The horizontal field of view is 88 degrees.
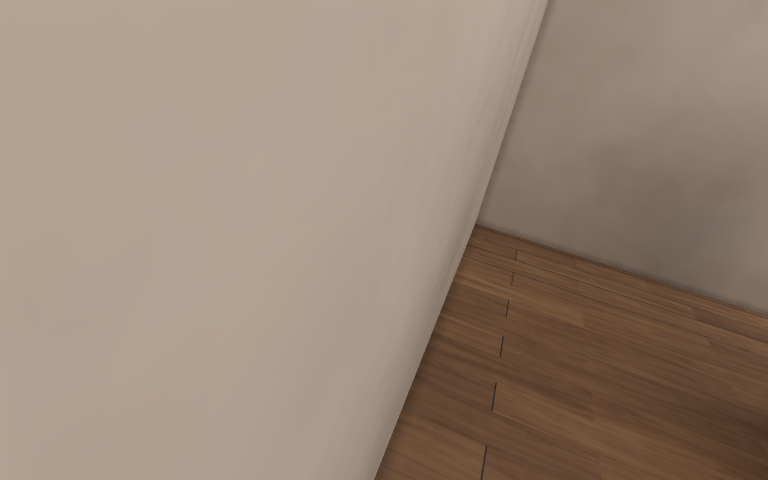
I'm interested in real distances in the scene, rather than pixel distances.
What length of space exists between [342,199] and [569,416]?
1.458m

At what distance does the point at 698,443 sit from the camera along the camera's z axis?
1326mm

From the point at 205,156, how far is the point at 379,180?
0.126 metres

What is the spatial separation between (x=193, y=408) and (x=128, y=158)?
72mm

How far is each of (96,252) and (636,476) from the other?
1537mm

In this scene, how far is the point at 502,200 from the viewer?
92.64 inches

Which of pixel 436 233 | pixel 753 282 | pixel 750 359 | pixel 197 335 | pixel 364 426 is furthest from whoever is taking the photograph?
pixel 753 282

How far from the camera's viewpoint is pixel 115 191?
6.3cm

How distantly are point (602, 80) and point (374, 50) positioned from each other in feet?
7.196

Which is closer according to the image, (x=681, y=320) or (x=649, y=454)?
(x=649, y=454)

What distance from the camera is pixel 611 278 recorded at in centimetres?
217.5

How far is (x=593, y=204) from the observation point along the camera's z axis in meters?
2.188

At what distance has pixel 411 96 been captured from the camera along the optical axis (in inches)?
8.13

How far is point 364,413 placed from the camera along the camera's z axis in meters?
0.437

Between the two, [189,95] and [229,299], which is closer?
[189,95]

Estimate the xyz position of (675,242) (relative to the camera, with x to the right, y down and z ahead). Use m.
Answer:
(1.545, 0.013, 2.127)

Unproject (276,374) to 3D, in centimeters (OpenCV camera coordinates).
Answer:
(-4.1, 5.2, 15.4)

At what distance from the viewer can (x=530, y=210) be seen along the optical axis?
7.616 ft

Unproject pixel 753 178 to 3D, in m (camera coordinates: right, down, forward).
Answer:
(1.742, -0.290, 1.892)

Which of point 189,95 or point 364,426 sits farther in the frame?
point 364,426

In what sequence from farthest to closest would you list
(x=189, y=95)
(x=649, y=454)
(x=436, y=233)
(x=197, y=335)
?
(x=649, y=454), (x=436, y=233), (x=197, y=335), (x=189, y=95)

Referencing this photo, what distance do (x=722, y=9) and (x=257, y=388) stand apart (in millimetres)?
2355

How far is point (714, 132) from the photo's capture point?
73.56 inches
